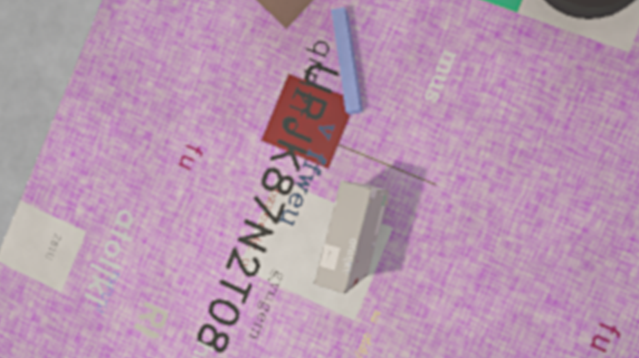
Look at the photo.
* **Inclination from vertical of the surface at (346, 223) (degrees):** 90
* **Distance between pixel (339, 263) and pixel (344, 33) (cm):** 18.6
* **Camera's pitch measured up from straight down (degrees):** 14
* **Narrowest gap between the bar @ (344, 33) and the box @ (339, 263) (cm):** 5.7
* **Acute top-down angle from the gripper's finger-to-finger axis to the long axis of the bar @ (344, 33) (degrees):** 82
